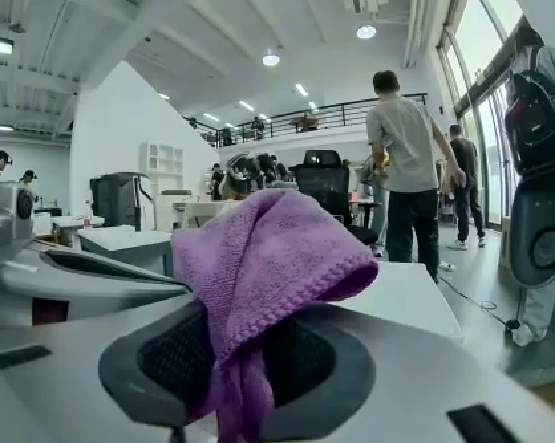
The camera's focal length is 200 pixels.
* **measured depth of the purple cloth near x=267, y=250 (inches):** 3.8
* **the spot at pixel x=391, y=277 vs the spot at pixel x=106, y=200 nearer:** spot at pixel x=391, y=277
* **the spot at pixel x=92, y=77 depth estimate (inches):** 63.8
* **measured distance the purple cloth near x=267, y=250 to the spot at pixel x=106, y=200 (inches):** 115.4
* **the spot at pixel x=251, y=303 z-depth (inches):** 3.2
